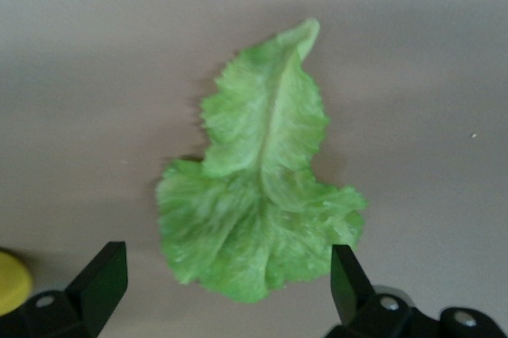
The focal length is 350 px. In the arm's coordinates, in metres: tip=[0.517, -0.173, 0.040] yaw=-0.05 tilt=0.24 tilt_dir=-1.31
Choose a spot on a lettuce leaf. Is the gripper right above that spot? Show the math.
Lettuce leaf: at (261, 182)
Spot straight below the gripper: (230, 217)
Error right in the image ≈ 0.017 m
Error up in the image ≈ 0.020 m
Image right, in the arm's axes = (cos(yaw), sin(yaw)) = (cos(-0.05), sin(-0.05)) = (0.999, -0.050)
Image up, in the arm's axes = (-sin(yaw), cos(yaw)) = (0.050, 0.999)
Move = error right * image right + error up * image up = 0.017 * (0.999, -0.050) + 0.020 * (0.050, 0.999) = (0.018, 0.019) m
Target = tip + move = (0.517, -0.173) + (0.018, 0.019) = (0.535, -0.154) m
Length of the move = sqrt(0.018^2 + 0.019^2) = 0.026 m
Lined up (within 0.02 m)? 0.026 >= 0.02, so no
